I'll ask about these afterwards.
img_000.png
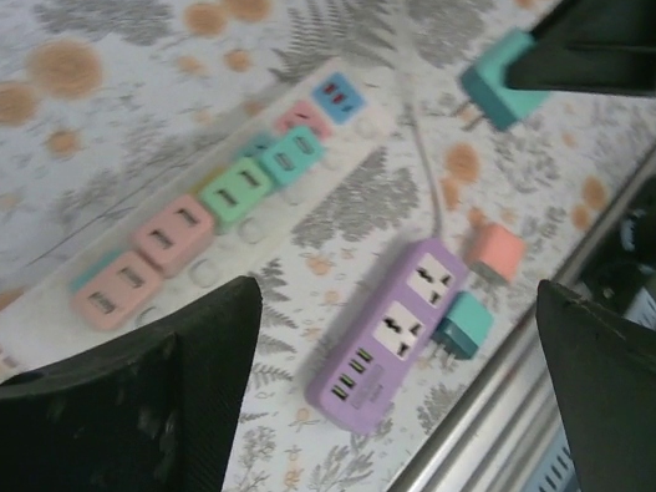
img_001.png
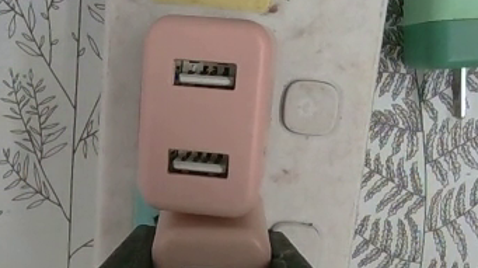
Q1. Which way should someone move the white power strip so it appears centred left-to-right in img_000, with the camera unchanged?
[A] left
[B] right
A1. [B] right

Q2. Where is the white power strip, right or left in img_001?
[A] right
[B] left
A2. [A] right

